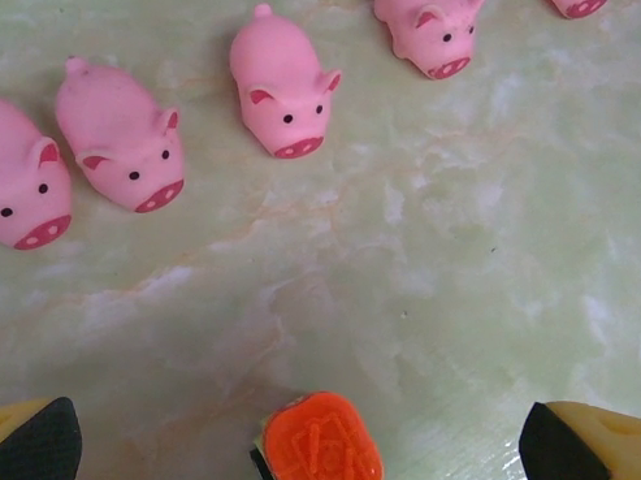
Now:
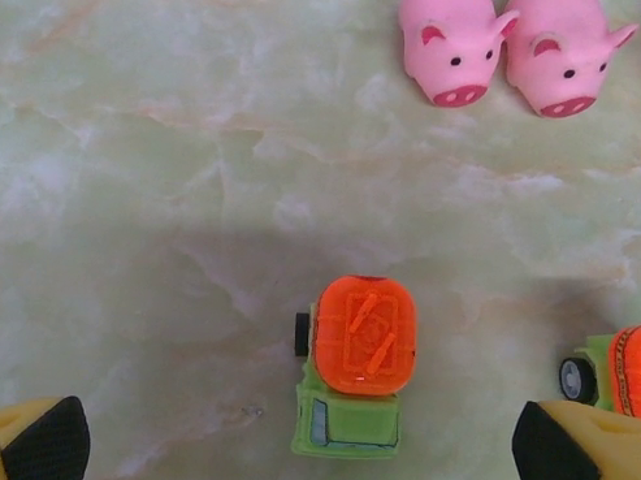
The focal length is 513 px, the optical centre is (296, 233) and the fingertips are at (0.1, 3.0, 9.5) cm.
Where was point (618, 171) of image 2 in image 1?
[240, 232]
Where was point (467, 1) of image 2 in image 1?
out of view
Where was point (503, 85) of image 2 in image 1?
[96, 193]
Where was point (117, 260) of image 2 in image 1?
out of view
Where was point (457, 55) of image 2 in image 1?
[4, 205]
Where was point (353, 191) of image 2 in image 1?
out of view
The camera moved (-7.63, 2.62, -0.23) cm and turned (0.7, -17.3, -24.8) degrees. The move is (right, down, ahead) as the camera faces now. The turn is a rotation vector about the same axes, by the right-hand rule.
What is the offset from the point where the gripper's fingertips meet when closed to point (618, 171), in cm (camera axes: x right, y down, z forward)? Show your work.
Same point in image 1: (240, 232)
Lens distortion: small
With the camera's turn undone = (240, 232) rotated by (-0.7, 17.3, 24.8) degrees = (396, 248)
Parallax in x = 396 - 618 = -222 px
Pixels from centre = 396 - 296 = 100 px
Depth = (focal length * move right - pixels from centre * move ahead) / parallax = (513 * (-7.63) - 100 * (-0.23)) / (-222) = (-3914.19 - (-23)) / (-222) = -3891.19 / (-222) = 17.5 cm
Right of the camera = (x - centre x) * depth / focal length = (618 - 296) * 17.5 / 513 = 11.0 cm
Down from the camera = (y - centre y) * depth / focal length = (171 - 233) * 17.5 / 513 = -2.1 cm
Offset = (right, down, depth) - fingertips = (11.0, -2.1, 17.5) - (0.1, 3.0, 9.5) = (10.9, -5.1, 8.0) cm
Between the fingers? no
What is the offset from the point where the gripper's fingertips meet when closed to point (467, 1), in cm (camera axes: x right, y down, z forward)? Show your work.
Same point in image 1: out of view, so can't triangulate
Depth by eye ≈ 16.0 cm
Right of the camera = (x - centre x) * depth / focal length = (467 - 296) * 16.0 / 513 = 5.3 cm
Down from the camera = (y - centre y) * depth / focal length = (1 - 233) * 16.0 / 513 = -7.2 cm
Offset = (right, down, depth) - fingertips = (5.3, -7.2, 16.0) - (0.1, 3.0, 9.5) = (5.2, -10.2, 6.5) cm
Between the fingers? no
